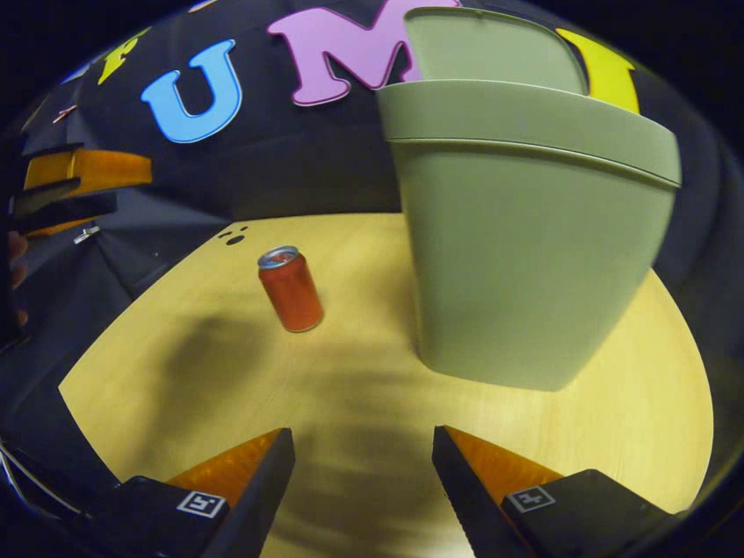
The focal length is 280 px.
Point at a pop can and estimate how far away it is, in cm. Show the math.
Position in the image: (292, 288)
Opposite edges: (269, 298), (313, 281)
Size in pixels = sqrt((313 - 269)**2 + (298 - 281)**2) = 47 px
Actual size ~ 6.0 cm
Distance from the camera = focal length * actual size / size in pixels = 280 * 6.0 / 47 = 35.7 cm
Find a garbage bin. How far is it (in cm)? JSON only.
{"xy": [525, 255], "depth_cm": 15.4}
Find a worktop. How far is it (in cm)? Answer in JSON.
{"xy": [358, 413], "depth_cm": 26.7}
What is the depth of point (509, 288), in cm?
17.7
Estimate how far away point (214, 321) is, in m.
0.440
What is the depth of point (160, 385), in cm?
34.6
